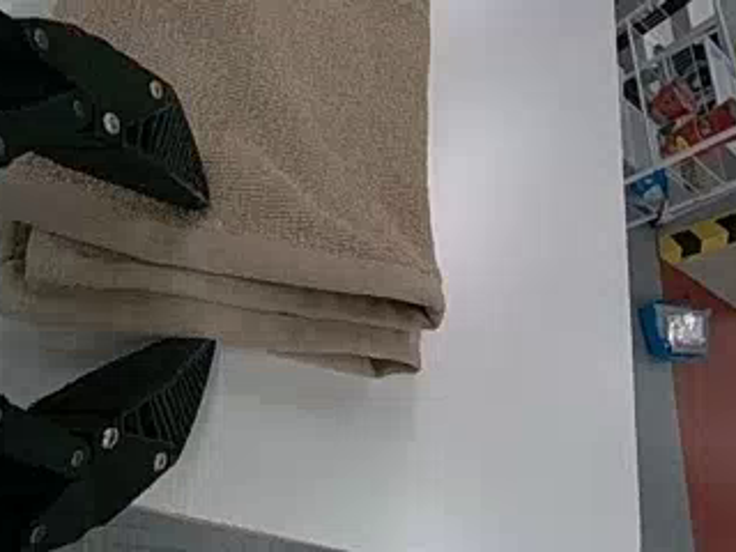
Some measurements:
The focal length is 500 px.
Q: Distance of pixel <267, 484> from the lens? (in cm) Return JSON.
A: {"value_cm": 19.6}
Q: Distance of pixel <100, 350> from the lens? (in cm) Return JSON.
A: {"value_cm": 18.5}
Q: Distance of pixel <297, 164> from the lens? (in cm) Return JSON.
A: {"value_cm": 23.3}
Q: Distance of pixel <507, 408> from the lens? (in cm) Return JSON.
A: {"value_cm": 28.2}
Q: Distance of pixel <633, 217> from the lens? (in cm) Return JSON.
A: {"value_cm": 179.4}
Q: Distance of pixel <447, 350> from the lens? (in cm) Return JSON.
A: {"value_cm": 27.2}
